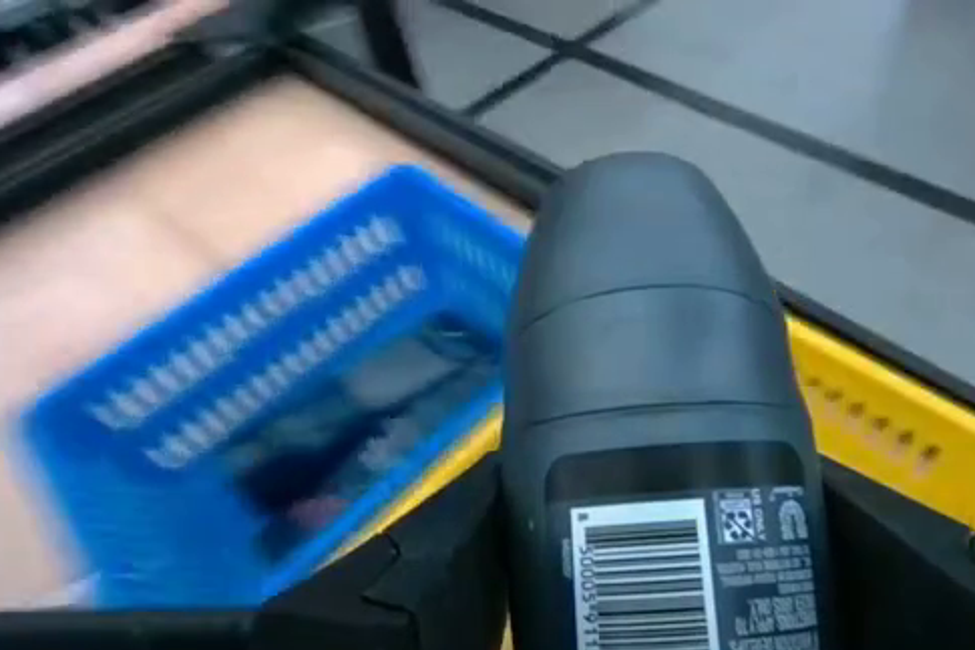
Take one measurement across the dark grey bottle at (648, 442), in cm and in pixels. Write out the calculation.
True size ≈ 4.0 cm
Edges: (502, 451), (813, 433)
Size in the image = √((813 − 502)² + (451 − 433)²) = 312 px
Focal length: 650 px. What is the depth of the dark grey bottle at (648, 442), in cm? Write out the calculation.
Depth = focal length × true size ÷ size in the image = 650 × 4.0 ÷ 312 = 8.3 cm
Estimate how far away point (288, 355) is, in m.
0.238
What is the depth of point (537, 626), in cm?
7.6
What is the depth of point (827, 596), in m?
0.076
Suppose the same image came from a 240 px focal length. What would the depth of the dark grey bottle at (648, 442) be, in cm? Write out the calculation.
Depth = focal length × true size ÷ size in the image = 240 × 4.0 ÷ 312 = 3.1 cm
